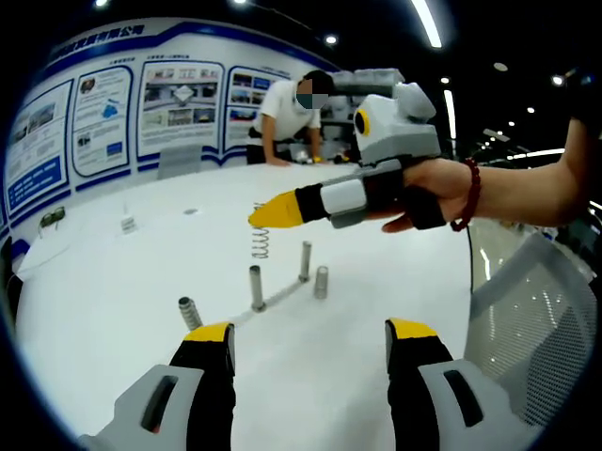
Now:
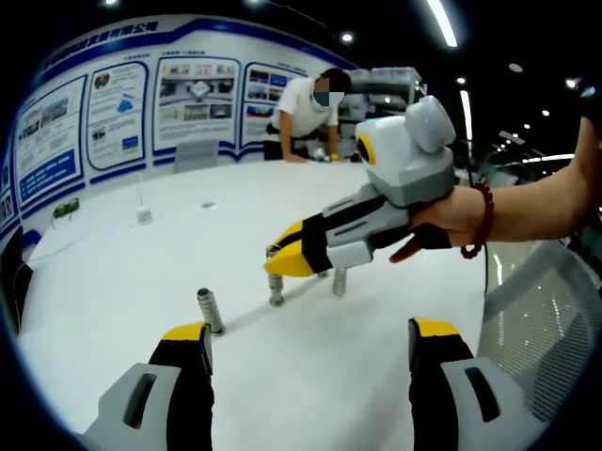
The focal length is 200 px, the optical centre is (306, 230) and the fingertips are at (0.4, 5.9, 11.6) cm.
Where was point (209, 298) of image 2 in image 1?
[190, 306]
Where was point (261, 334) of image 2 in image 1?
[245, 340]
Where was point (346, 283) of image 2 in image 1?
[327, 286]
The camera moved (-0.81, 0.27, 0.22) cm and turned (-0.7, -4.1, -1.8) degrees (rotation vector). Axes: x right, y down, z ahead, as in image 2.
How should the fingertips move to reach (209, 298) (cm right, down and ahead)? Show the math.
Match in image 1: (190, 306)
Lens distortion: too large to triangulate
Estimated depth: about 14.8 cm
Right of the camera: about -8.2 cm
Down from the camera: about 5.8 cm
From the fingertips = (right, down, depth) - fingertips = (-8.2, 5.8, 14.8) - (0.4, 5.9, 11.6) = (-8.6, -0.1, 3.2) cm
Between the fingers? no
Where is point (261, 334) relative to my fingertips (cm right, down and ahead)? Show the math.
Match in image 1: (245, 340)
Lens distortion: too large to triangulate
Estimated depth: about 18.0 cm
Right of the camera: about -4.5 cm
Down from the camera: about 10.6 cm
From the fingertips = (right, down, depth) - fingertips = (-4.5, 10.6, 18.0) - (0.4, 5.9, 11.6) = (-4.9, 4.7, 6.4) cm
Between the fingers? no
